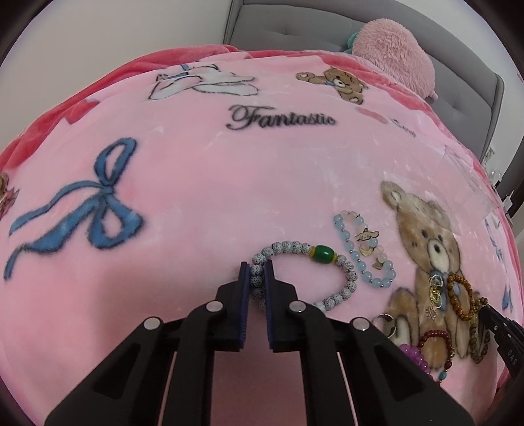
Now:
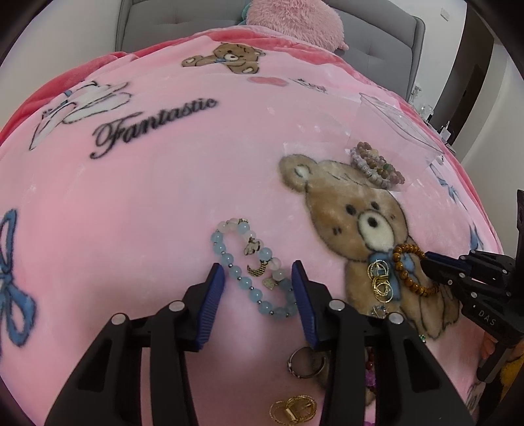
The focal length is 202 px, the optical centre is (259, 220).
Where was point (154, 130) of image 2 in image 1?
[286, 127]
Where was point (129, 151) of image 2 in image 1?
[264, 135]
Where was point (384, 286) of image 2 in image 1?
[437, 296]
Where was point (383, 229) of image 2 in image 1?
[443, 256]
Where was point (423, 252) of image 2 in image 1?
[469, 286]
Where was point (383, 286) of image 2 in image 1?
[436, 295]
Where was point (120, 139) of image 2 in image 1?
[256, 123]
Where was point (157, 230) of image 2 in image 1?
[294, 199]
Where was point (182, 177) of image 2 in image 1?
[313, 169]
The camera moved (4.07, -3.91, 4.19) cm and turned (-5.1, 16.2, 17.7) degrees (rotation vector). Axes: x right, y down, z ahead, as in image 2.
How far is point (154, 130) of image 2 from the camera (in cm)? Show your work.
In image 1: (286, 127)
Lens distortion: too large to triangulate
Depth by eye ≈ 17.5 cm
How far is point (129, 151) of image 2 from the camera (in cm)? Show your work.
In image 1: (264, 135)
Lens distortion: too large to triangulate
Depth by eye ≈ 15.5 cm
